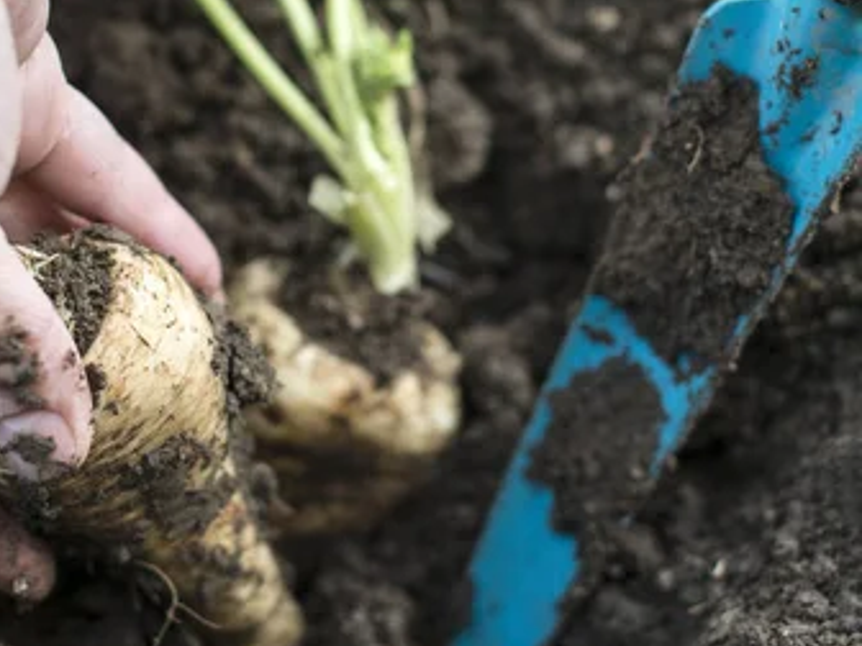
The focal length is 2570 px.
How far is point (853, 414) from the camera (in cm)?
72.8
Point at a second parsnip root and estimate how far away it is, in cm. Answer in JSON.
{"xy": [342, 416], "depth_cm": 75.1}
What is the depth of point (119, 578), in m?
0.731
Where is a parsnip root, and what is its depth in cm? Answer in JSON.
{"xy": [155, 457], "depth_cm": 66.9}
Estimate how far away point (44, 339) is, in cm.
59.5
